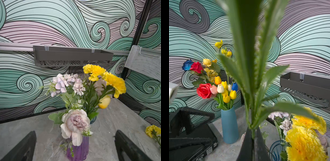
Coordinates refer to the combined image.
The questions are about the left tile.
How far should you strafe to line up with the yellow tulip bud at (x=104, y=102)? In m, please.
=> It comes to 0.092 meters to the right.
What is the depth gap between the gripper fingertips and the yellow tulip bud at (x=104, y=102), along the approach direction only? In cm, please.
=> Close to 16.2 centimeters.
